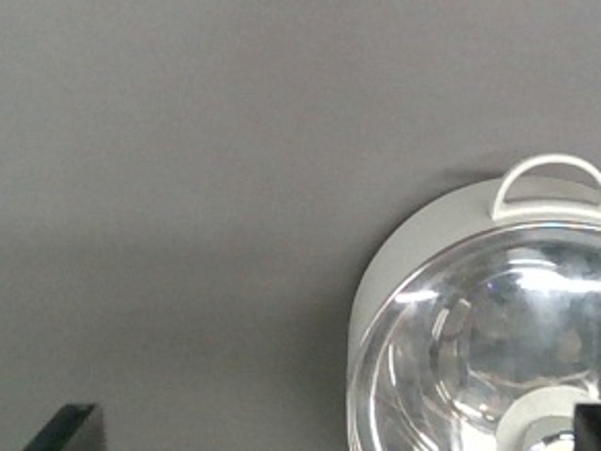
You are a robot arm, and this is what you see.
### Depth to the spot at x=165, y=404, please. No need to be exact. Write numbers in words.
sixty-four centimetres

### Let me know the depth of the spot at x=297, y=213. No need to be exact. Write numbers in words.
fifty-nine centimetres

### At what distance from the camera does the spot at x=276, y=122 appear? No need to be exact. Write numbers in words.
fifty-eight centimetres

